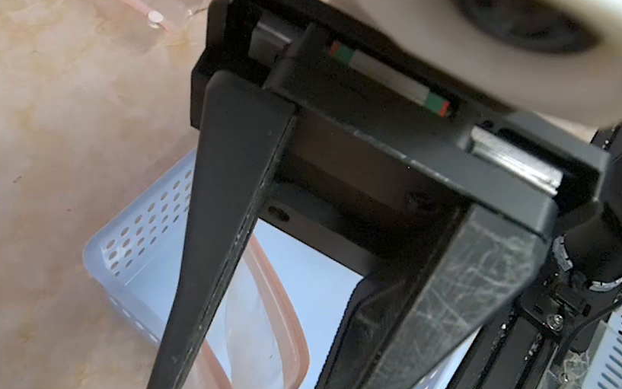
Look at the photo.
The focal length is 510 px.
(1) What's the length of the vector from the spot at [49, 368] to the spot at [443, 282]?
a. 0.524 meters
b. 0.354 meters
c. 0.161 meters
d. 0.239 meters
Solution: b.
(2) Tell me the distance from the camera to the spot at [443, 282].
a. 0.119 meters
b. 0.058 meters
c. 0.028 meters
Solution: a.
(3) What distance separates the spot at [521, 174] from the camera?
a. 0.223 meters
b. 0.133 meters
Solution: b.
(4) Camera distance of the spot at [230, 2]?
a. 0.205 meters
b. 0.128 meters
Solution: b.
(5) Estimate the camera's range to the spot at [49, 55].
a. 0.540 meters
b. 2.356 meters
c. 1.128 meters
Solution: a.
